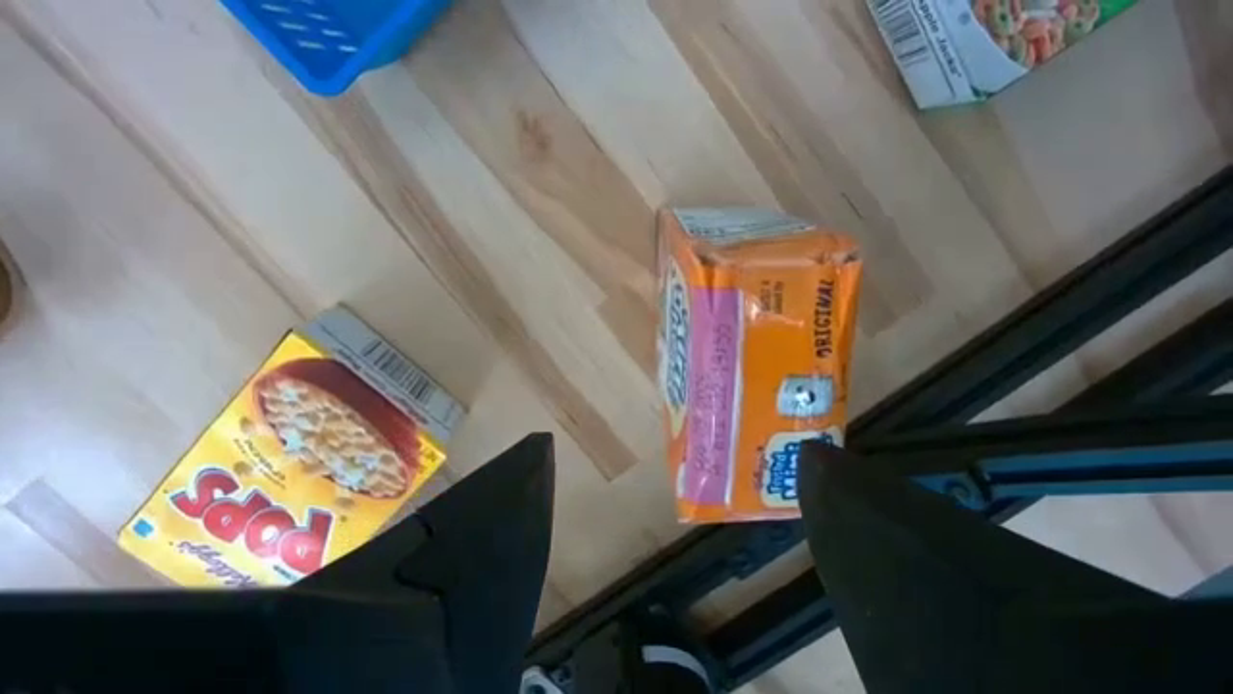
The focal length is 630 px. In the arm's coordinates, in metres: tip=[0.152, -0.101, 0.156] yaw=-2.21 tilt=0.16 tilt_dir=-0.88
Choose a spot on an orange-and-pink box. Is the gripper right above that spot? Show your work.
Orange-and-pink box: pixel (748, 367)
Spot straight below the gripper: (633, 324)
Offset right in the picture ≈ 0.020 m
Offset up in the picture ≈ 0.009 m, ignoring height (the point only appears below the landing spot because of the viewpoint)
Picture right, in the arm's axes = (cos(yaw), sin(yaw)) = (cos(-2.21), sin(-2.21)) = (-0.597, -0.803)
Picture up, in the arm's axes = (-sin(yaw), cos(yaw)) = (0.803, -0.597)
Move = offset right × picture right + offset up × picture up = 0.020 × (-0.597, -0.803) + 0.009 × (0.803, -0.597) = (-0.005, -0.021) m
Target = tip + move = (0.152, -0.101) + (-0.005, -0.021) = (0.147, -0.122) m
Length of the move = √((-0.005)² + (-0.021)²) = 0.022 m
Lined up (within 0.02 m)? 0.022 ≥ 0.02, so no
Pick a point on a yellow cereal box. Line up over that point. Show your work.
Yellow cereal box: pixel (289, 473)
Spot straight below the gripper: (633, 324)
Offset right in the picture ≈ -0.131 m
Offset up in the picture ≈ -0.050 m
Picture right, in the arm's axes = (cos(yaw), sin(yaw)) = (cos(-2.21), sin(-2.21)) = (-0.597, -0.803)
Picture up, in the arm's axes = (-sin(yaw), cos(yaw)) = (0.803, -0.597)
Move = offset right × picture right + offset up × picture up = -0.131 × (-0.597, -0.803) + (-0.050) × (0.803, -0.597) = (0.038, 0.135) m
Target = tip + move = (0.152, -0.101) + (0.038, 0.135) = (0.190, 0.034) m
Length of the move = √(0.038² + 0.135²) = 0.140 m
Lined up already (within 0.02 m)? 0.140 ≥ 0.02, so no
